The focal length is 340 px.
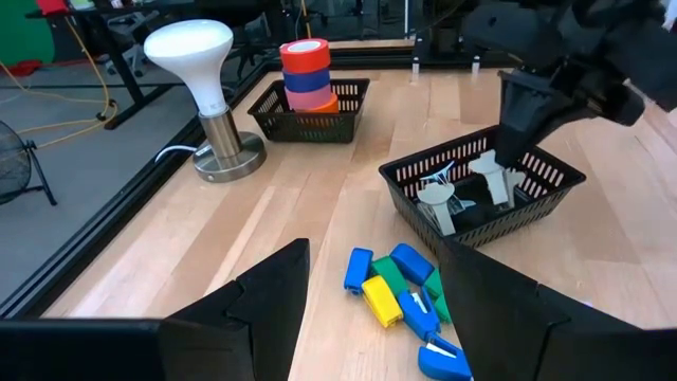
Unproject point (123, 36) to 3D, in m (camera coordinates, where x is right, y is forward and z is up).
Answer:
(-2.247, 3.487, 1.630)

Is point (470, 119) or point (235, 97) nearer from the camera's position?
point (470, 119)

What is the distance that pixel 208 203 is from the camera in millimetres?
425

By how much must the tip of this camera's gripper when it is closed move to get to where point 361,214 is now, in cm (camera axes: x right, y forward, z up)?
(1.2, 27.2, -0.2)

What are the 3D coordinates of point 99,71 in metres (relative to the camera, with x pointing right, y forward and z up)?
(-2.684, 3.763, 1.371)

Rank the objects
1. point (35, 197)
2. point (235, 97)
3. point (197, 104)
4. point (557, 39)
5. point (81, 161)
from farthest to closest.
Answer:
1. point (81, 161)
2. point (35, 197)
3. point (235, 97)
4. point (197, 104)
5. point (557, 39)

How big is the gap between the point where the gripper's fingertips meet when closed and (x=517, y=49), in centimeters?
19.7

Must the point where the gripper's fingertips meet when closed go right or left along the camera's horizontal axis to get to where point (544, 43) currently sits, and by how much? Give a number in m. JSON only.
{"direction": "right", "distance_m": 0.121}

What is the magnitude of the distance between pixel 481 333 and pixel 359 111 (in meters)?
0.419

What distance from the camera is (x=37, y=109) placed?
10.670 feet

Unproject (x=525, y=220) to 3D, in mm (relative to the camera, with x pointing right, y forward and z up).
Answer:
(175, 324, -25)

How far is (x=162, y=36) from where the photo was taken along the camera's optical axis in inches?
14.40

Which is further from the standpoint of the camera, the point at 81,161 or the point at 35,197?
the point at 81,161

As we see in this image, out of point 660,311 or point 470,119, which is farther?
point 470,119

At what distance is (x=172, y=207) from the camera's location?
16.81 inches

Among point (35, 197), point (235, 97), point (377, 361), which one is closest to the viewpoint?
point (377, 361)

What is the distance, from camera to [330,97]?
0.479 m

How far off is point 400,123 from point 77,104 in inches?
151.49

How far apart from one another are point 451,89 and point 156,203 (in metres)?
0.495

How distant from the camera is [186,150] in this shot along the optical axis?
0.501m

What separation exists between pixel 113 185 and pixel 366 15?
9.212 ft

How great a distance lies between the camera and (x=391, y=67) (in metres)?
0.687

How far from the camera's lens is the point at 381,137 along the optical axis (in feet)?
1.627

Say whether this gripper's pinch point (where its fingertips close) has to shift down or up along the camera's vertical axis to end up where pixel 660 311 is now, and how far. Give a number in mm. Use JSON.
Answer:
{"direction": "down", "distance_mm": 71}

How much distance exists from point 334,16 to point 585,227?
3791 mm

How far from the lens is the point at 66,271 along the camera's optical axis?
35.1 centimetres

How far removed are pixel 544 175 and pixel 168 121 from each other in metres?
2.928
